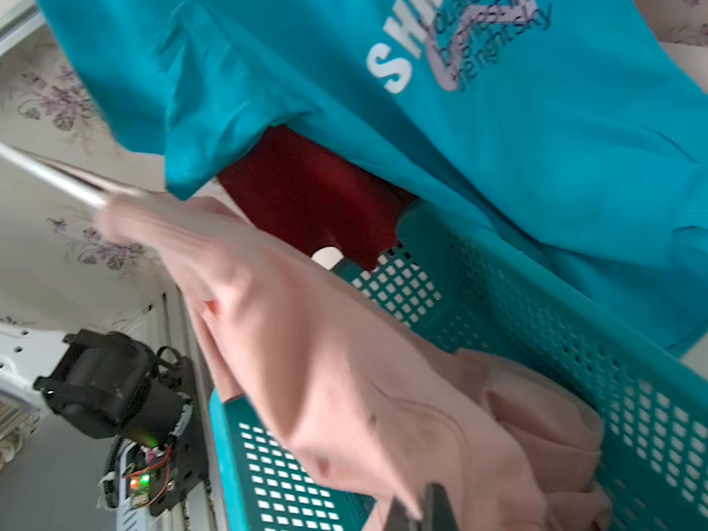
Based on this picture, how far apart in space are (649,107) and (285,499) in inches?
17.98

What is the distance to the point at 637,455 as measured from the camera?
269mm

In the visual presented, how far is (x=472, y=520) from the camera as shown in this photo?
10.5 cm

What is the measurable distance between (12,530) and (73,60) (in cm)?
62.4

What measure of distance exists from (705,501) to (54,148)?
32.71 inches

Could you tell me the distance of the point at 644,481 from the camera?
0.266 meters

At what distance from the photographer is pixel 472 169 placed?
0.344 meters

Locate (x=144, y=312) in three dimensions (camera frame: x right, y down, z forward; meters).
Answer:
(-0.360, 0.077, 0.845)

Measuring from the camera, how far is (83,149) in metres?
0.714

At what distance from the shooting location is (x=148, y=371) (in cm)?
53.8

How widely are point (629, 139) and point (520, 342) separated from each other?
0.206 m

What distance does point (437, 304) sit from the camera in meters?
0.449

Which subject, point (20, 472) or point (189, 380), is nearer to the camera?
point (189, 380)

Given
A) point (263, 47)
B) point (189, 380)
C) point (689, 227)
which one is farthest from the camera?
point (189, 380)

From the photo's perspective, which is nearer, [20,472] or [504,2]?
[504,2]

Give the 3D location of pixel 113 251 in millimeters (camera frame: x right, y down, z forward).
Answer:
(-386, -22, 791)

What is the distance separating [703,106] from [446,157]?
0.897ft

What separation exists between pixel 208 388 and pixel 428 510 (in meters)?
0.575

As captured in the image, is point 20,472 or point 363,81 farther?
point 20,472

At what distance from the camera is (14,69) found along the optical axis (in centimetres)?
64.8

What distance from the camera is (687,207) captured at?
32.5 centimetres

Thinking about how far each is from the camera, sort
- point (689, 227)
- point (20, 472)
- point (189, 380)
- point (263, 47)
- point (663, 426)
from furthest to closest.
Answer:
point (20, 472) → point (189, 380) → point (689, 227) → point (263, 47) → point (663, 426)

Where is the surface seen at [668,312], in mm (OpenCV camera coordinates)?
(248, 35, 316)
